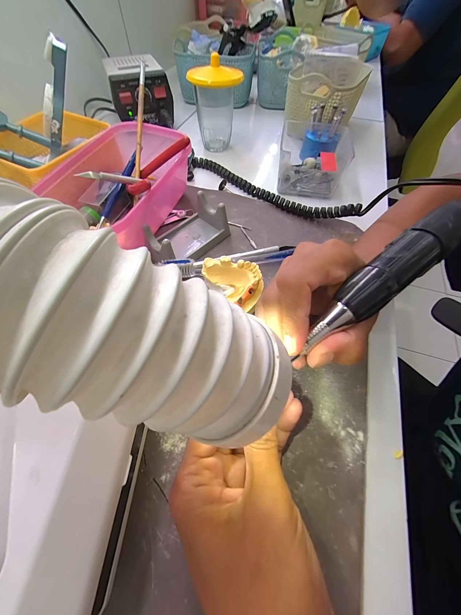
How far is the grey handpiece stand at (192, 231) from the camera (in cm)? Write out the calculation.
Edges: (150, 254), (225, 206)
Actual span ~ 10.6 cm
Apparent span = sqrt((225 - 150)**2 + (254 - 206)**2) = 89 px
Focal length ~ 230 px
Depth = focal length * actual span / apparent span = 230 * 10.6 / 89 = 27.4 cm
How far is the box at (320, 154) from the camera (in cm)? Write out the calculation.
Edges: (315, 122), (315, 199)
Actual span ~ 11.7 cm
Apparent span = 199 - 122 = 77 px
Depth = focal length * actual span / apparent span = 230 * 11.7 / 77 = 34.9 cm
